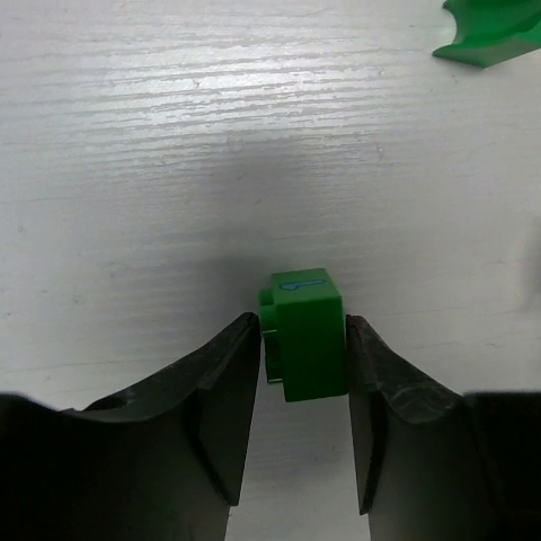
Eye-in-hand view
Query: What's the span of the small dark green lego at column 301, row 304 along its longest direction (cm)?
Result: 4.0 cm
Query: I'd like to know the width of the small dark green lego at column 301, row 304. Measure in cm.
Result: 2.4 cm
